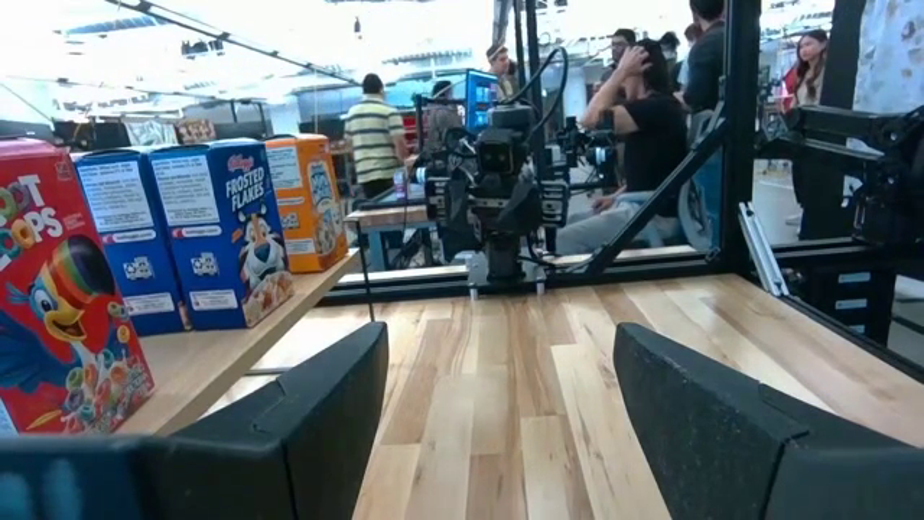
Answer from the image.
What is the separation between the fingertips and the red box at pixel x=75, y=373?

193 millimeters.

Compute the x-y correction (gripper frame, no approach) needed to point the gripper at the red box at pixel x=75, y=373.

Left by 172 millimeters, then down by 53 millimeters.

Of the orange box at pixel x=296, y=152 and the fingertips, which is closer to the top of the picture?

The orange box at pixel x=296, y=152.

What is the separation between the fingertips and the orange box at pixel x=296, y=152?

323 millimeters.

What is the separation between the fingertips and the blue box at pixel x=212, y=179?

254 millimeters.

